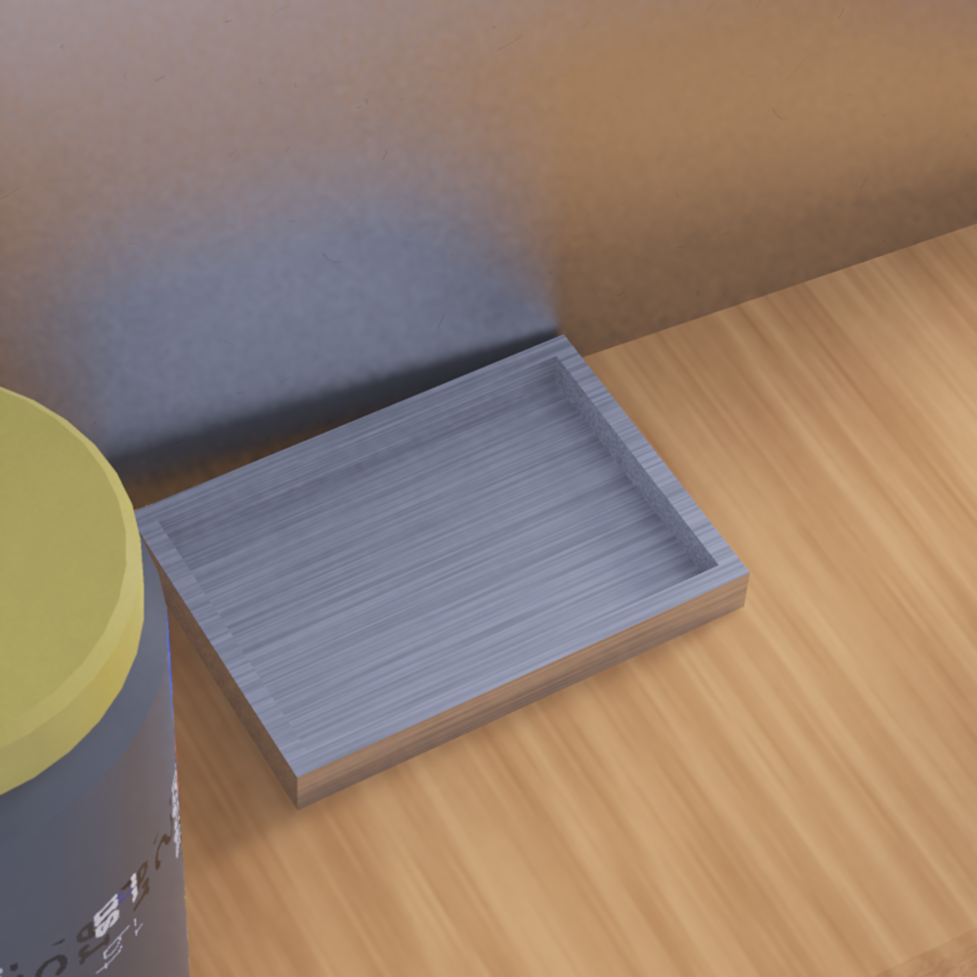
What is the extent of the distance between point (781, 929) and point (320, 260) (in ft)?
0.505

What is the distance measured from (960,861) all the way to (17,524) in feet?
0.693

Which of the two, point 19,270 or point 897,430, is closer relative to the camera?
point 19,270

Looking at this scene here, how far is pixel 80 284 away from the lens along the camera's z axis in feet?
1.905

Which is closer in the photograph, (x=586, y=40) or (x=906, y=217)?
(x=586, y=40)

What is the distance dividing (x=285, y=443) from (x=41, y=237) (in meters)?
0.093

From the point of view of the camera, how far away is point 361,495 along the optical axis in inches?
25.12

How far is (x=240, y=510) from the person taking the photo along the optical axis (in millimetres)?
634

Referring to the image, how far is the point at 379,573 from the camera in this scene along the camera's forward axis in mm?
626

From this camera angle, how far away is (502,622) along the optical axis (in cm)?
61.9

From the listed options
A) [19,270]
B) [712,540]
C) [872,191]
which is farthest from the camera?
[872,191]

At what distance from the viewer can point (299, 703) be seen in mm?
605

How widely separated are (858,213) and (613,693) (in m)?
0.128

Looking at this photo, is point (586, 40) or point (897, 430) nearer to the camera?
point (586, 40)

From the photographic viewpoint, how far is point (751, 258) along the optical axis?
0.669 meters

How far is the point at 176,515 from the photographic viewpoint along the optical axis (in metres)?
0.623

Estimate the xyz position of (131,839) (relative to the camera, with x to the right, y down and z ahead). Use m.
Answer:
(-0.055, 0.054, 0.487)

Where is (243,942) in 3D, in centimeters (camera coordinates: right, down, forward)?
(-4.5, 8.3, 57.5)

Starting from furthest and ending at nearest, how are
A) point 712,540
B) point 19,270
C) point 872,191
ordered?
point 872,191 > point 712,540 > point 19,270

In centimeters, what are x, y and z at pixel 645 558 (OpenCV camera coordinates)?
(3.1, 1.4, 63.1)

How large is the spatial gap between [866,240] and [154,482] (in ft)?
0.542

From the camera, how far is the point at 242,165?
577mm

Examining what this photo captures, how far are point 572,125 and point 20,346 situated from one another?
0.115 m
